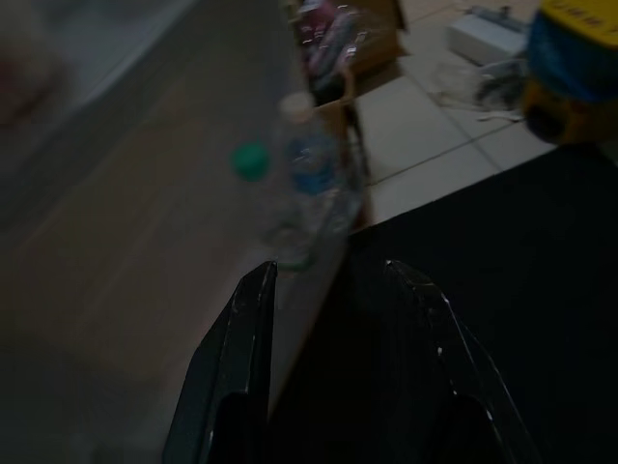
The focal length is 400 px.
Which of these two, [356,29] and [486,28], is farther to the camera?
[486,28]

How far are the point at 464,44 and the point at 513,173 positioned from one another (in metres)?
0.439

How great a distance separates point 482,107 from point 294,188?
803 millimetres

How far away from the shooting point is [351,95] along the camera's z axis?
66.2cm

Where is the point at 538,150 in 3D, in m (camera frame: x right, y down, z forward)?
(0.530, -0.189, 0.914)

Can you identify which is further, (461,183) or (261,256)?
(461,183)

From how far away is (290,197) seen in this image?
42.1 cm

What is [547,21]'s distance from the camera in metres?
0.790

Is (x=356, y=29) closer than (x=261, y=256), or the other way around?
(x=261, y=256)

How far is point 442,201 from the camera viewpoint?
896 millimetres

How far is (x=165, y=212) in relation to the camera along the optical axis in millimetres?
307

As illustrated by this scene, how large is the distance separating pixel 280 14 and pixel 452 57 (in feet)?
3.051

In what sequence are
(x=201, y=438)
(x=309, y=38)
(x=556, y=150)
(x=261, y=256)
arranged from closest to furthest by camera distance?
1. (x=201, y=438)
2. (x=261, y=256)
3. (x=309, y=38)
4. (x=556, y=150)

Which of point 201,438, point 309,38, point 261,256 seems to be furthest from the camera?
point 309,38

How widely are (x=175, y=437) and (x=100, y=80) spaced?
0.170 meters

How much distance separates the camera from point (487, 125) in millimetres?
988

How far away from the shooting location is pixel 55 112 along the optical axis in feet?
0.565

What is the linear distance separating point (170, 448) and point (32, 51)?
0.171 meters

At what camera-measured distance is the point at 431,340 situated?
0.251 ft

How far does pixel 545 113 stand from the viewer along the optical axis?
0.913 meters

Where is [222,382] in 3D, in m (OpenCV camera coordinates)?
(-0.016, 0.027, 0.069)

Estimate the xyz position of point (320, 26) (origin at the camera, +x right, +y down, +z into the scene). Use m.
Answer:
(0.014, -0.371, 0.711)

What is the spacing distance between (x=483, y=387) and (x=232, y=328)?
0.048 m
